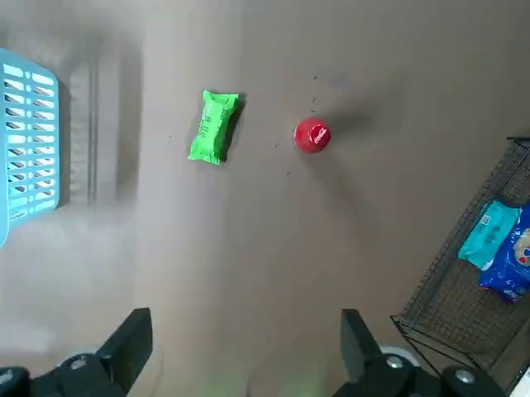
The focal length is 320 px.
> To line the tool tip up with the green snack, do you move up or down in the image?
Up.
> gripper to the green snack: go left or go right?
Left.
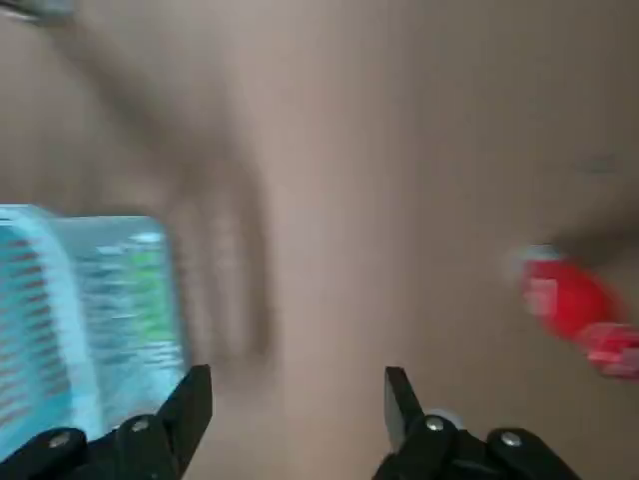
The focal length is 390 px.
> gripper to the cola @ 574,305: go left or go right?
Right.
